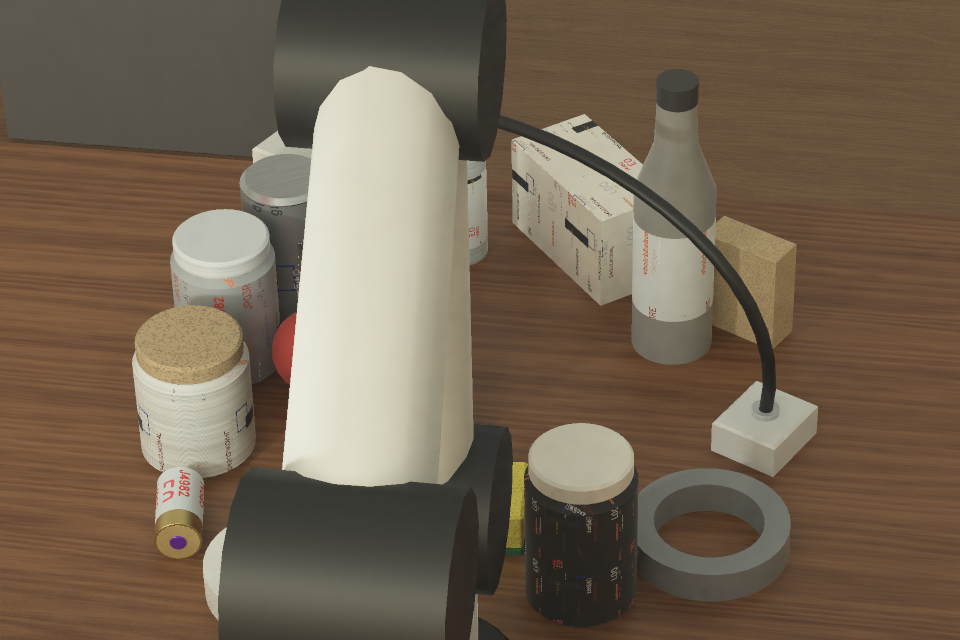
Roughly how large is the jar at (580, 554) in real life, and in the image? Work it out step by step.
True span ≈ 13.7 cm
Endpoints: (580, 423), (580, 626)
Apparent span = 626 - 423 = 203 px
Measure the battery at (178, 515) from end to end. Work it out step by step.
True span ≈ 6.7 cm
Endpoints: (177, 559), (180, 467)
Apparent span = √((180 - 177)² + (559 - 467)²) = 92 px
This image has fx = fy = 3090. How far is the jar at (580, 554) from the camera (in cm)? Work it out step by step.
Depth = focal length · true span / apparent span = 3090 · 13.7 / 203 = 208.5 cm
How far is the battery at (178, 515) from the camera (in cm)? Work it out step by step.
Depth = focal length · true span / apparent span = 3090 · 6.7 / 92 = 225.0 cm
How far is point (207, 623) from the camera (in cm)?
207.8
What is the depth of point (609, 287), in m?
2.345
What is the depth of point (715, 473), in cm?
215.5
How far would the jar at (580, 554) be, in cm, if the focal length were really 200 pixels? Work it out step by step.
Depth = focal length · true span / apparent span = 200 · 13.7 / 203 = 13.5 cm
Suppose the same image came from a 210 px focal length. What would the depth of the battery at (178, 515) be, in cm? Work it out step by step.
Depth = focal length · true span / apparent span = 210 · 6.7 / 92 = 15.3 cm
